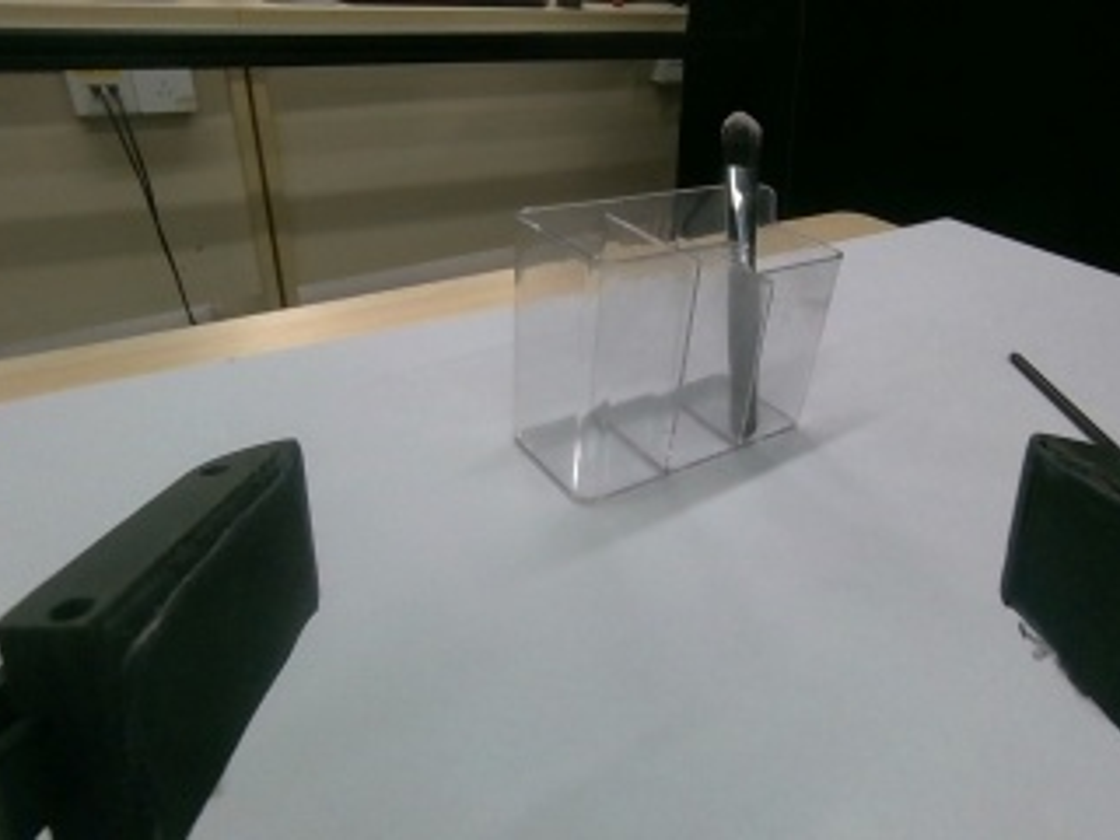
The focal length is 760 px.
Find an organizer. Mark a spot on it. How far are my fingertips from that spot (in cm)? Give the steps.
Where the fingertips would meet: pixel (650, 471), depth ≈ 11.4 cm
Organizer: pixel (670, 341), depth ≈ 27.7 cm
Ahead = object depth - fingertip depth = 27.7 - 11.4 = 16.3 cm
Right of the fingertips ≈ 2.1 cm
Down from the fingertips ≈ -3.6 cm
Straight-line distance = √(ahead² + right² + down²) = √(16.3² + 2.1² + (-3.6)²) = 16.8 cm
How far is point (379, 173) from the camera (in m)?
1.498
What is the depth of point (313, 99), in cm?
136.1
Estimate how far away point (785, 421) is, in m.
0.349
